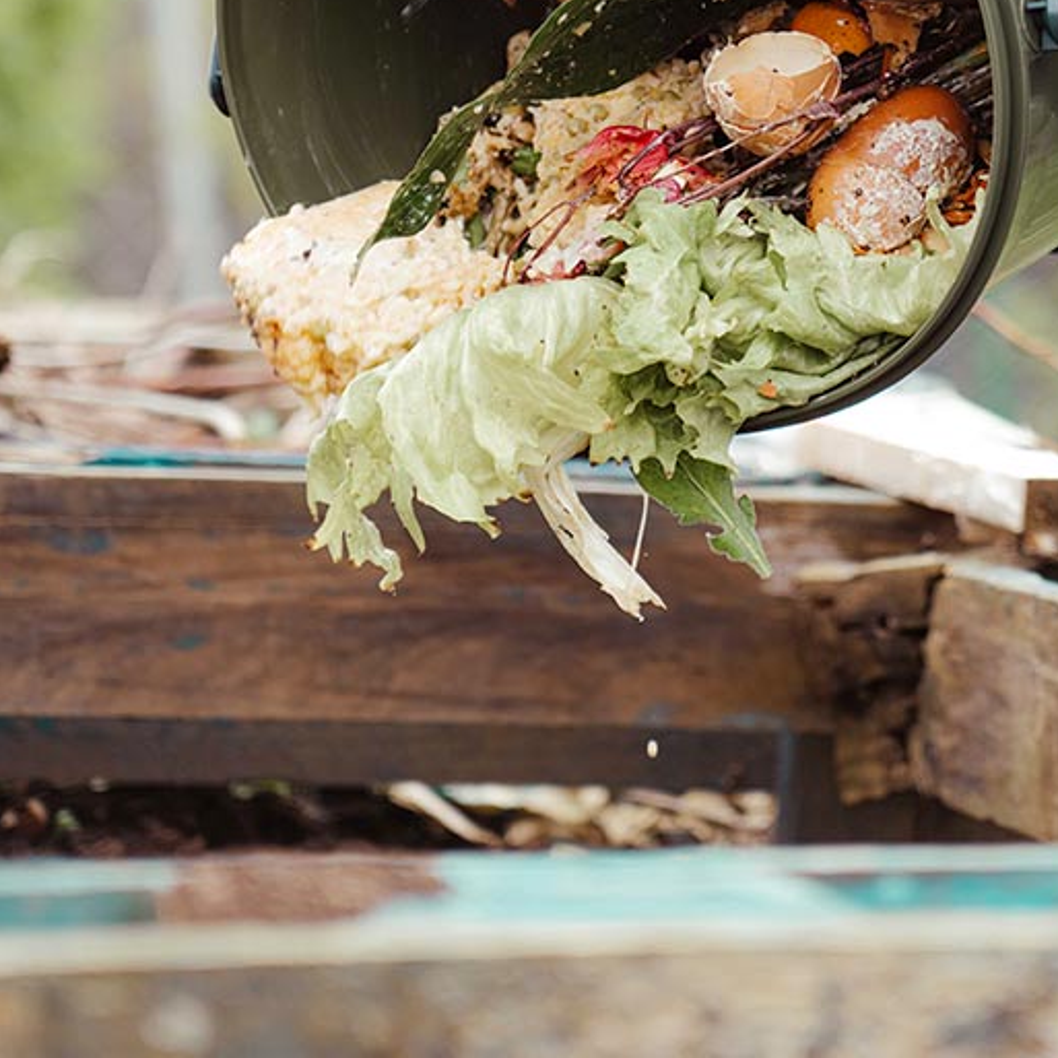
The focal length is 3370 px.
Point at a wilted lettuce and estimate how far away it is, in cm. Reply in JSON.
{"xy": [617, 384], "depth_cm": 107.1}
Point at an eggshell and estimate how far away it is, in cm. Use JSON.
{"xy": [891, 168], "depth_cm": 109.2}
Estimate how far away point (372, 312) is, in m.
1.096
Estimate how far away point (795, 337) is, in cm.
107.0
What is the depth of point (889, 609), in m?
1.292
